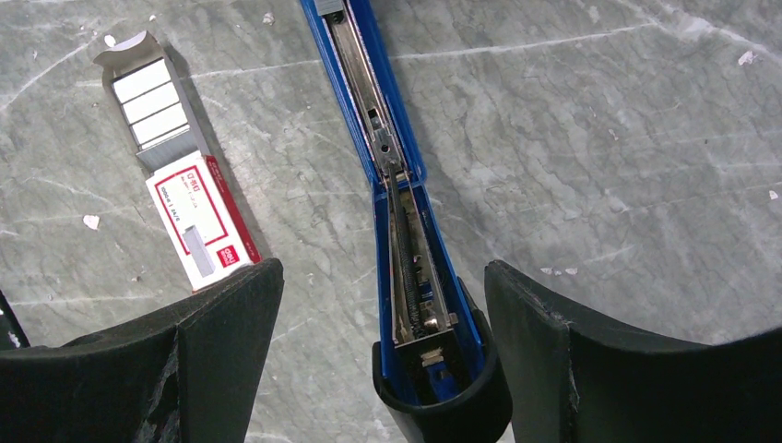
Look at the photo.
**Question:** How far in the gripper's pointing direction does the small white box at 207,231 lie beyond the fingertips?
**Answer:** About 2.1 in.

**Question:** On which side, left or right, of the fingers is the small white box at 207,231?
**Answer:** Left.

